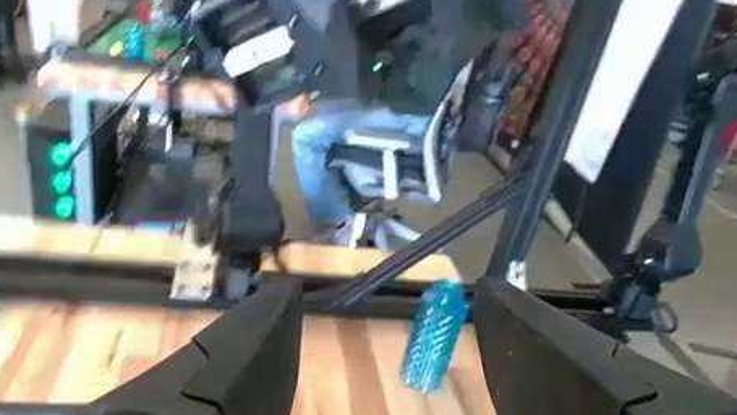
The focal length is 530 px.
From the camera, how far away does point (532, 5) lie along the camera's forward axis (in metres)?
0.22

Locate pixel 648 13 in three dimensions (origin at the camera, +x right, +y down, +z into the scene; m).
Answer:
(1.252, -0.867, 2.393)

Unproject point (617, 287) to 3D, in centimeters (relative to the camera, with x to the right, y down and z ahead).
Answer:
(39.1, 12.6, 83.7)

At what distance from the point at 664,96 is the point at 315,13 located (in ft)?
8.20

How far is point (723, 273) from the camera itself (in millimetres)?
3049

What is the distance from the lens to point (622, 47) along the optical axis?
254.7 cm

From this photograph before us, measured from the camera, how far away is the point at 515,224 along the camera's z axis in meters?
0.70

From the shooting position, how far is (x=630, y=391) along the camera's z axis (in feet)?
0.21

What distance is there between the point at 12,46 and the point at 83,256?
12.888 feet

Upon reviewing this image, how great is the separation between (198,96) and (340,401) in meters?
1.23

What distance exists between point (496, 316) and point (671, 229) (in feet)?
2.55

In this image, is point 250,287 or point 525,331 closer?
point 525,331

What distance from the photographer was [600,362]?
0.07 meters

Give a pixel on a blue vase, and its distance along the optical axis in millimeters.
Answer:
(436, 333), 603 millimeters

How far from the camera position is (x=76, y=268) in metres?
0.67

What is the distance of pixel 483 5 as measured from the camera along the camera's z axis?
0.666 ft

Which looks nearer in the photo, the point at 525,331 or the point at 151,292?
the point at 525,331

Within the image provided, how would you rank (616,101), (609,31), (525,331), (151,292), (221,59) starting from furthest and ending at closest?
(616,101), (151,292), (609,31), (221,59), (525,331)
